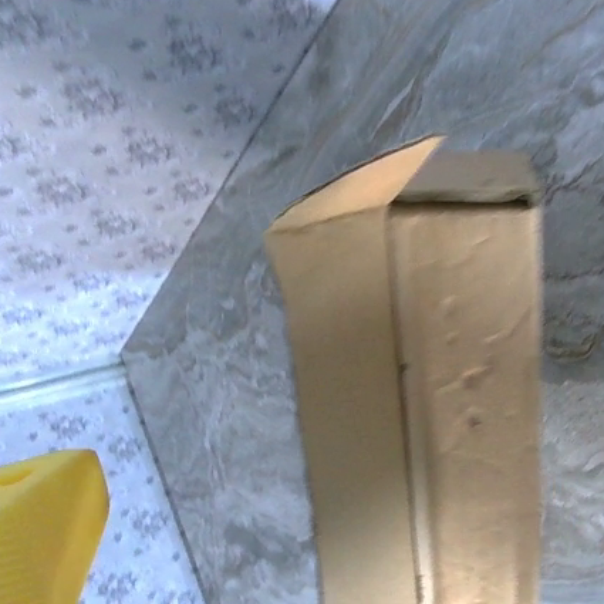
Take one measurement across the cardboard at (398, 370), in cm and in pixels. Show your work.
Physical span ≈ 6.9 cm
Edges: (294, 370), (539, 370)
Apparent span = 539 − 294 = 245 px
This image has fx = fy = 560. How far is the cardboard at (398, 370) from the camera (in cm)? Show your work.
Depth = focal length × physical span ÷ apparent span = 560 × 6.9 ÷ 245 = 15.8 cm
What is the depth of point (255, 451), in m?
0.630
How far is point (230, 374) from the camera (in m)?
0.649
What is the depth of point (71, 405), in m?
0.828
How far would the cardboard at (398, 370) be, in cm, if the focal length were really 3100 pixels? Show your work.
Depth = focal length × physical span ÷ apparent span = 3100 × 6.9 ÷ 245 = 87.3 cm
